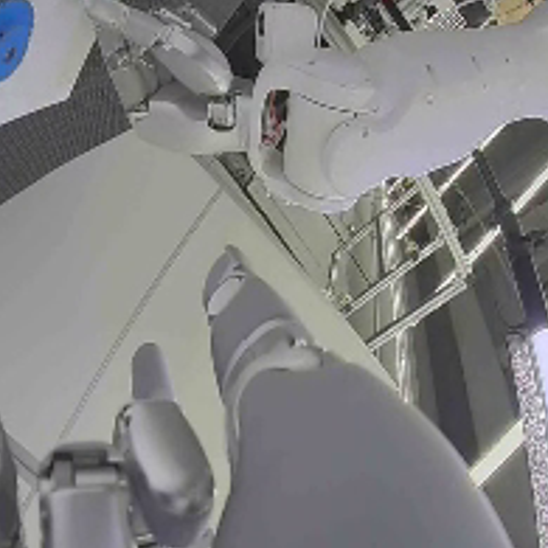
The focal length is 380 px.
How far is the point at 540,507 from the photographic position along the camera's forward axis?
1.421 feet

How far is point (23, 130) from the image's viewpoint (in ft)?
1.131

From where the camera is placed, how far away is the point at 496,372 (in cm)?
187.6

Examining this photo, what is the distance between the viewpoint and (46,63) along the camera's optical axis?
301 mm

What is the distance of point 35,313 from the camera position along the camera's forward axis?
3.069 ft

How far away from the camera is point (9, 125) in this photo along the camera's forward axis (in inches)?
12.36

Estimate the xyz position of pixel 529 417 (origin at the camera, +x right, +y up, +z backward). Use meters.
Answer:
(0.410, -0.152, -0.508)

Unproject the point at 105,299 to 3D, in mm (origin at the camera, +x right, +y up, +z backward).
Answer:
(-438, -36, -941)

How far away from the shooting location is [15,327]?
893 mm

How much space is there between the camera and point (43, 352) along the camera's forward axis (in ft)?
3.077

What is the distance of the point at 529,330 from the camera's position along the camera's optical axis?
1.849ft
